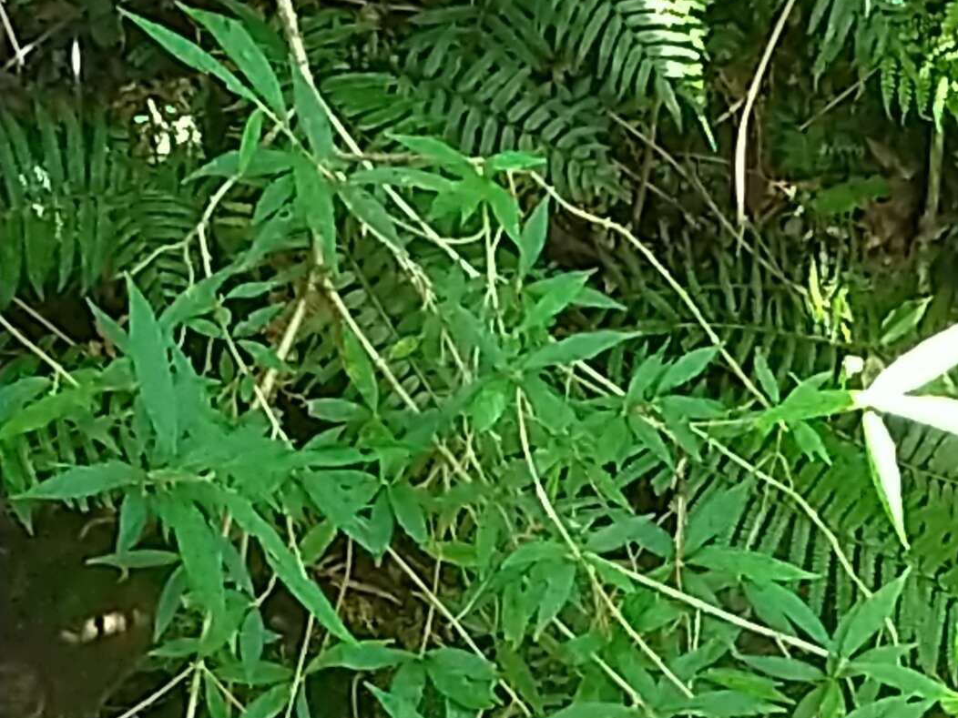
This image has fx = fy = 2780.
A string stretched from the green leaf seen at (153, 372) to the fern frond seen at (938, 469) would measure 0.76 m.
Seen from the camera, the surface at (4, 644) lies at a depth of 1.97 m.
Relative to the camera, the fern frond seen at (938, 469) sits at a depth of 1.98 m.
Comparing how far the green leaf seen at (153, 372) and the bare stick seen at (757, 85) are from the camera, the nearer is the green leaf.
